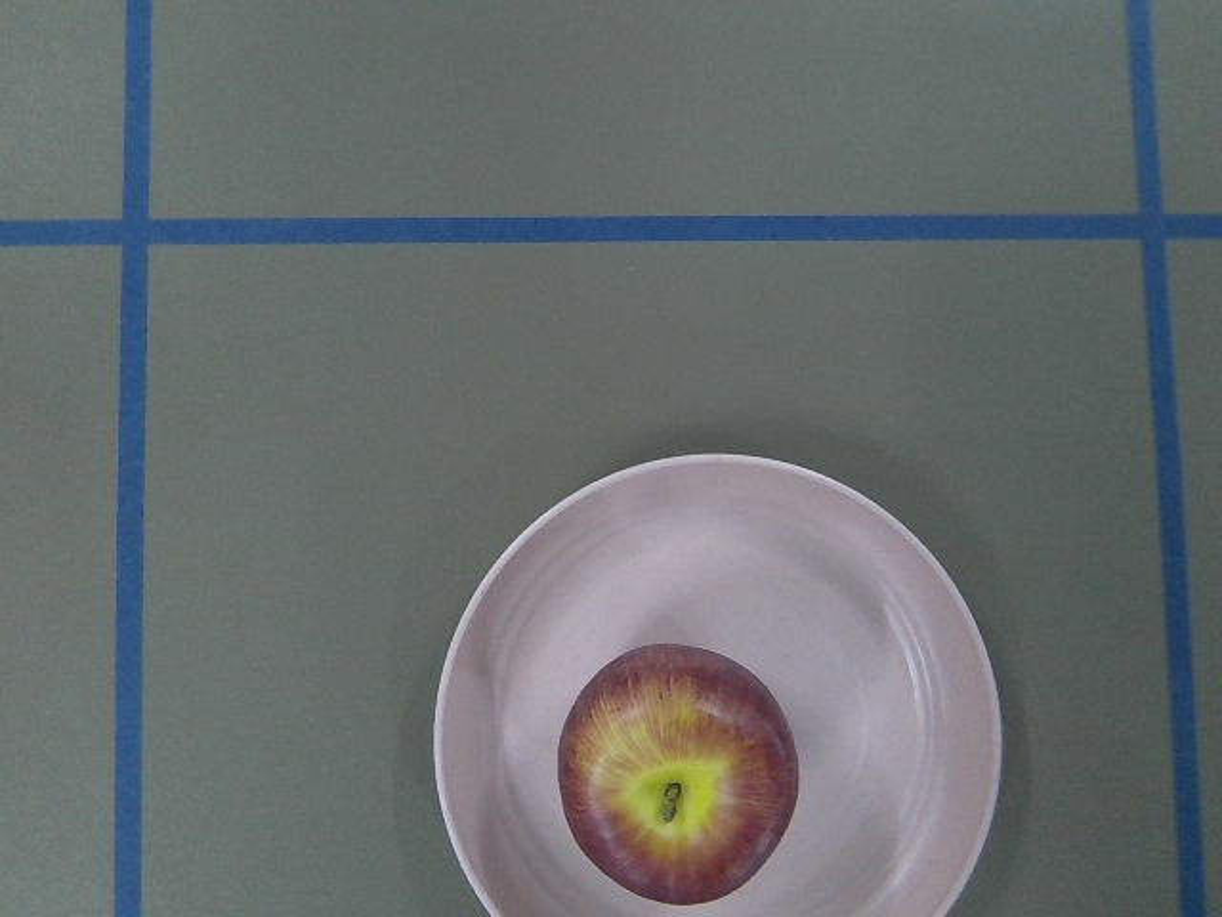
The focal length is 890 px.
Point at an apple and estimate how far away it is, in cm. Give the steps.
Pixel: (676, 740)
Edge pixels: (558, 773), (797, 773)
Apparent size = 797 - 558 = 239 px
Actual size ≈ 7.4 cm
Depth = focal length · actual size / apparent size = 890 · 7.4 / 239 = 27.6 cm
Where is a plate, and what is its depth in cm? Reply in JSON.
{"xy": [749, 558], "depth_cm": 34.0}
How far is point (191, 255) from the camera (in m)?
0.349
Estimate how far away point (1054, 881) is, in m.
0.341
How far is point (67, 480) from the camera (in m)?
0.343
